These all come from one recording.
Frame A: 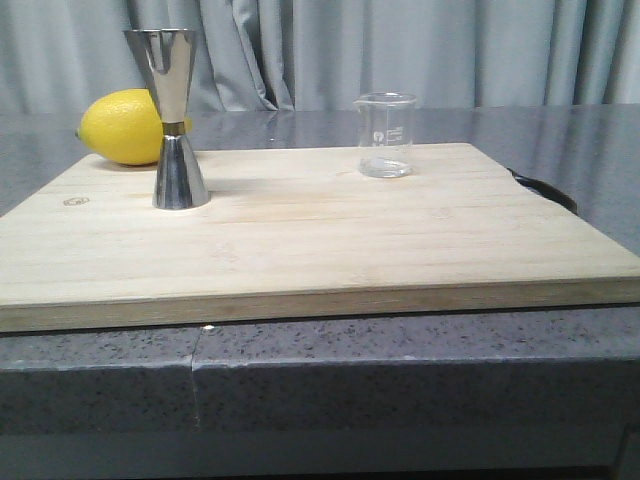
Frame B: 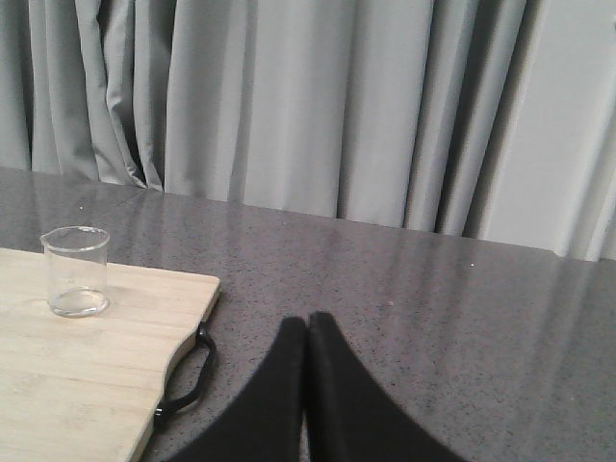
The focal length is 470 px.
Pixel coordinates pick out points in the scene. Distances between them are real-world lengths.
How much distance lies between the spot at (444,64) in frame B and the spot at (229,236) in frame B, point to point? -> approx. 40.4 centimeters
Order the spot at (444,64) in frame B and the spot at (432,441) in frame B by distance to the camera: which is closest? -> the spot at (432,441) in frame B
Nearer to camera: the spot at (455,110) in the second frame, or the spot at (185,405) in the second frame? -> the spot at (185,405) in the second frame
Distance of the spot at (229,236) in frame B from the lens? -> approx. 64.8 centimeters
